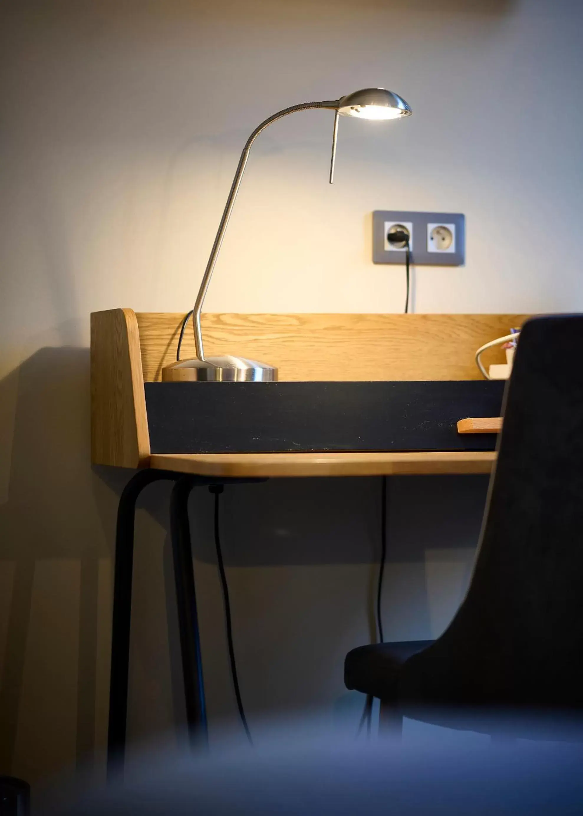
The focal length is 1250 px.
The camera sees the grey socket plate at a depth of 2.10 m.
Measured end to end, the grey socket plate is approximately 0.16 m.
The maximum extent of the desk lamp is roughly 0.48 m.
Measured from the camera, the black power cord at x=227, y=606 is 2.01 m away.
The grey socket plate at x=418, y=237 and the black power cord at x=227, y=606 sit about 0.69 m from each other.
